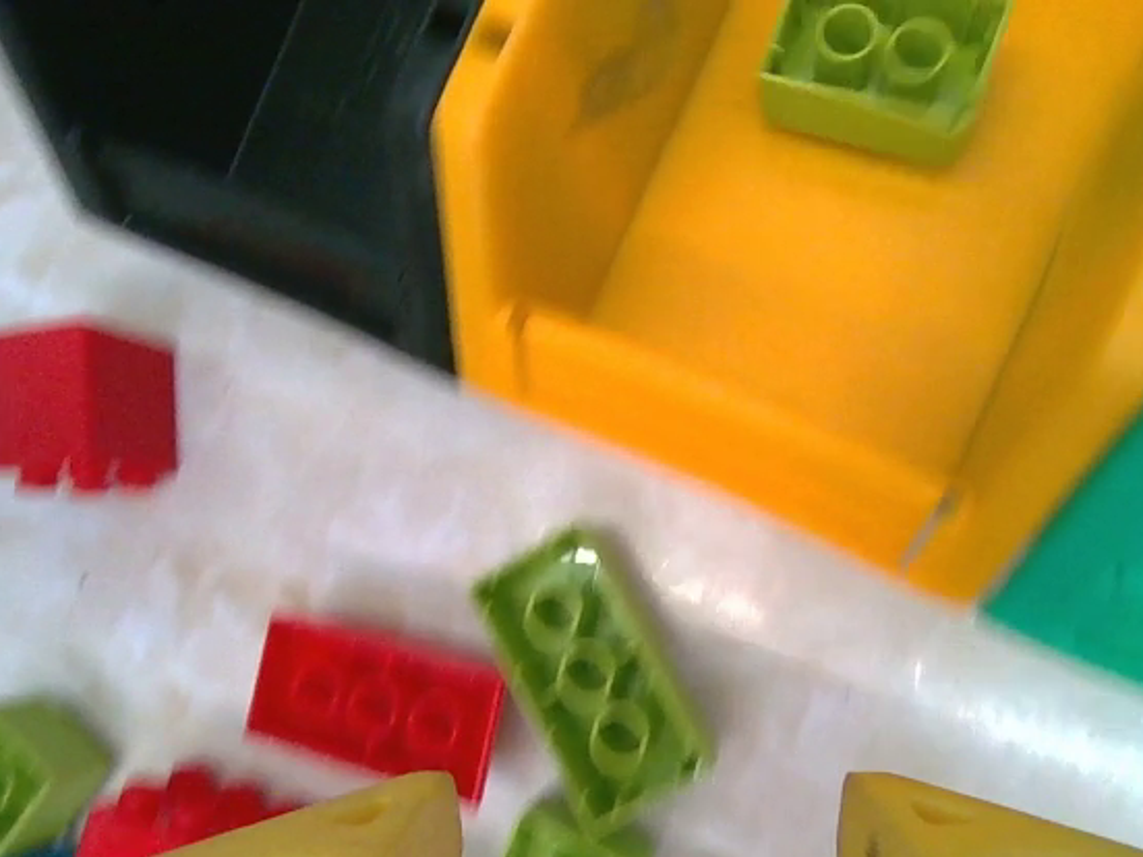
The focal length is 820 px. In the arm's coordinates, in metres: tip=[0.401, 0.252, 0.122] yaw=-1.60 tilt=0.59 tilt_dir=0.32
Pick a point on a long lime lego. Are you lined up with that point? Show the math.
Long lime lego: pixel (593, 671)
Going straight down, the gripper lands at: (746, 691)
Offset right in the picture ≈ -0.034 m
Offset up in the picture ≈ 0.006 m
Picture right, in the arm's axes = (cos(yaw), sin(yaw)) = (cos(-1.60), sin(-1.60)) = (-0.029, -1.000)
Picture up, in the arm's axes = (-sin(yaw), cos(yaw)) = (1.000, -0.029)
Move = offset right * picture right + offset up * picture up = -0.034 * (-0.029, -1.000) + 0.006 * (1.000, -0.029) = (0.007, 0.034) m
Goal = tip + move = (0.401, 0.252) + (0.007, 0.034) = (0.408, 0.286) m
Distance to move = sqrt(0.007^2 + 0.034^2) = 0.035 m
Lined up (within 0.02 m)? 0.035 >= 0.02, so no
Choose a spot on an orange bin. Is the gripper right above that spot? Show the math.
Orange bin: pixel (769, 290)
Going straight down, the gripper lands at: (746, 691)
Offset right in the picture ≈ 0.007 m
Offset up in the picture ≈ 0.098 m
Picture right, in the arm's axes = (cos(yaw), sin(yaw)) = (cos(-1.60), sin(-1.60)) = (-0.029, -1.000)
Picture up, in the arm's axes = (-sin(yaw), cos(yaw)) = (1.000, -0.029)
Move = offset right * picture right + offset up * picture up = 0.007 * (-0.029, -1.000) + 0.098 * (1.000, -0.029) = (0.098, -0.010) m
Goal = tip + move = (0.401, 0.252) + (0.098, -0.010) = (0.499, 0.242) m
Distance to move = sqrt(0.098^2 + (-0.010)^2) = 0.099 m
Lined up (within 0.02 m)? 0.099 >= 0.02, so no
